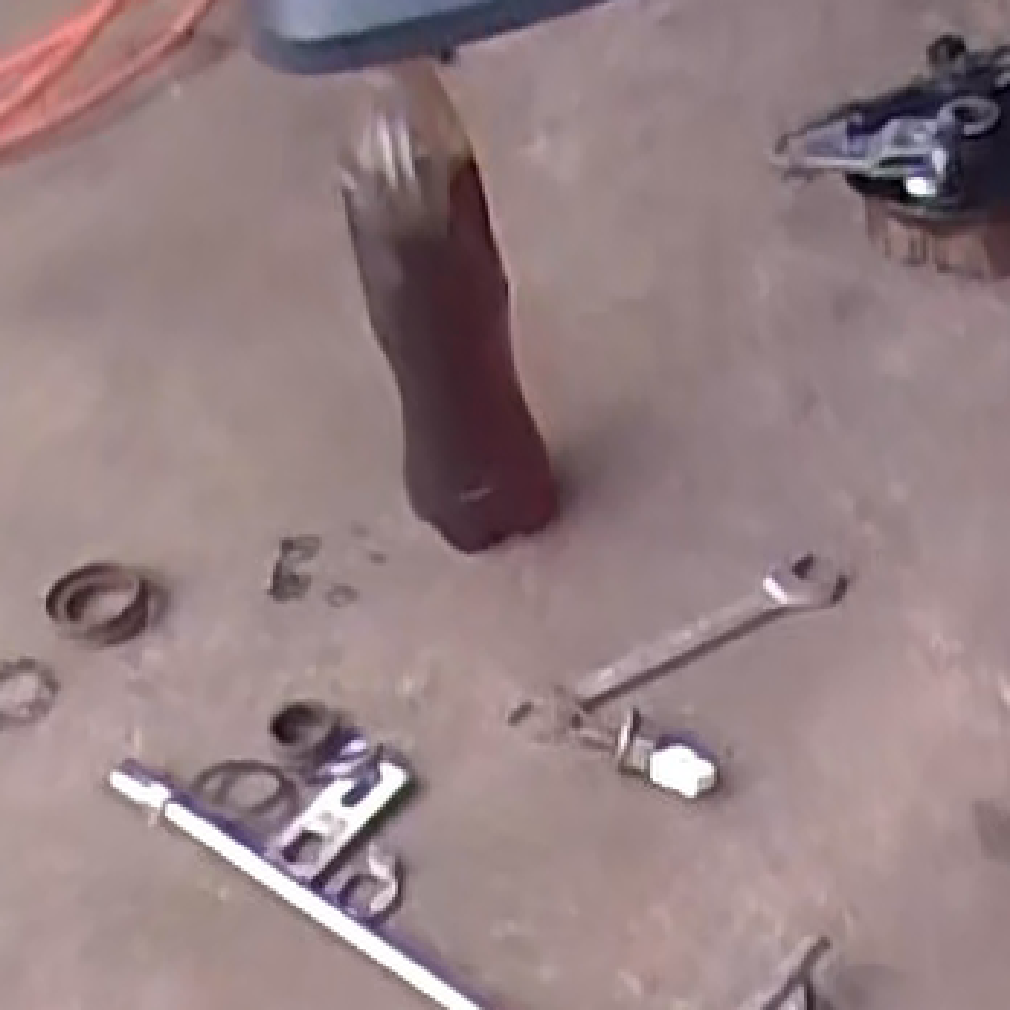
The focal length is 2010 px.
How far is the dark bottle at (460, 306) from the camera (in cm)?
80.6
